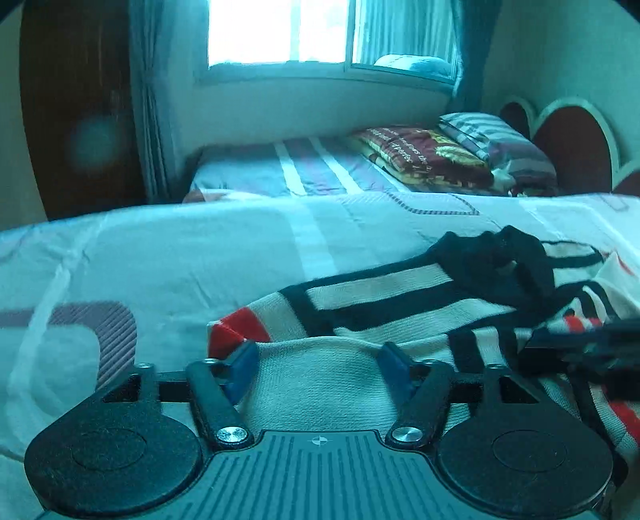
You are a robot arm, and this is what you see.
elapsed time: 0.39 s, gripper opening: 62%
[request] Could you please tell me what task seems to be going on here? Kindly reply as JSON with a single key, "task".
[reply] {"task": "handling or folding a garment on a bed"}
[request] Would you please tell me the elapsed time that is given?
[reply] 0.39 s
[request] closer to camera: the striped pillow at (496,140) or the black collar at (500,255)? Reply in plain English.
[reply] Pretty sure it's the black collar.
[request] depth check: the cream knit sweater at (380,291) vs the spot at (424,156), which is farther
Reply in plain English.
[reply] The spot at (424,156), I'd say.
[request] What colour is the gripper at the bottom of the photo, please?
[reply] Black or dark grey
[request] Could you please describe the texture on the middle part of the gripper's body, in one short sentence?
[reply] It has a row of narrow parallel ridges.
